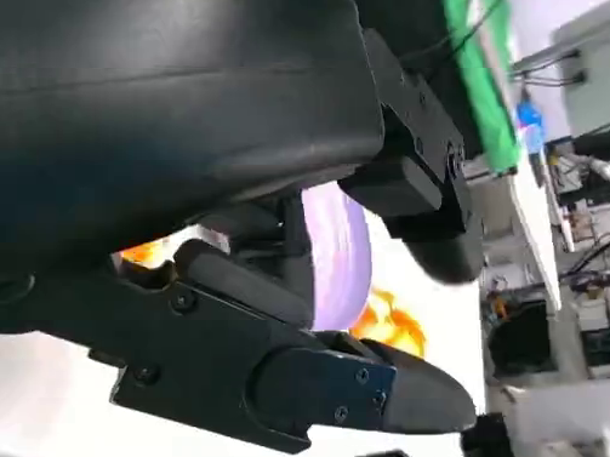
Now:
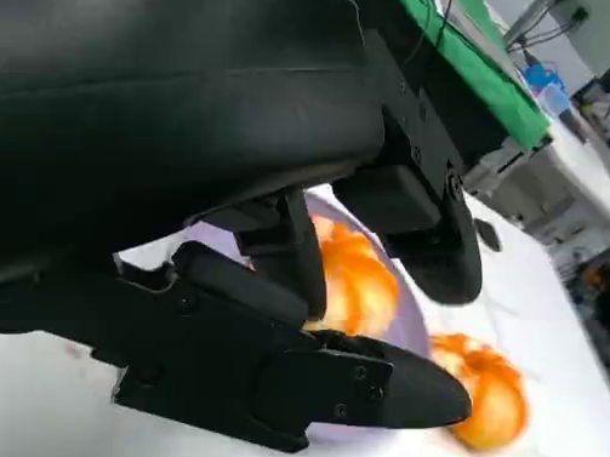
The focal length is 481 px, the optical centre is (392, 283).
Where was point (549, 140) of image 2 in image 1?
[515, 171]
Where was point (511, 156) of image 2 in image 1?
[478, 172]
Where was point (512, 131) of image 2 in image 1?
[488, 150]
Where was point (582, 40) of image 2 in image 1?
[574, 99]
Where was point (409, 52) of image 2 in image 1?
[429, 45]
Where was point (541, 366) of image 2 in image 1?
[438, 348]
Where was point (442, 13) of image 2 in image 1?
[471, 25]
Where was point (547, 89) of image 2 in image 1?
[529, 128]
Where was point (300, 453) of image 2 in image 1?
hidden
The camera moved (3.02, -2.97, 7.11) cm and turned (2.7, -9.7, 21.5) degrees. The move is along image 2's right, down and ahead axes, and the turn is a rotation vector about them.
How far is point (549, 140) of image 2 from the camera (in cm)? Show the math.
Match in image 1: (515, 171)
Lens distortion: small
Without the rotation = (515, 171) rotated by (-2.7, 9.7, -21.5) degrees = (554, 135)
Parallax in x = 554 − 549 = 5 px, too small to triangulate
Depth ≈ 102.4 cm
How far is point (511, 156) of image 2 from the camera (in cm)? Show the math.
Match in image 1: (478, 172)
Lens distortion: small
Without the rotation = (478, 172) rotated by (-2.7, 9.7, -21.5) degrees = (517, 152)
Parallax in x = 517 − 511 = 6 px, too small to triangulate
Depth ≈ 102.3 cm
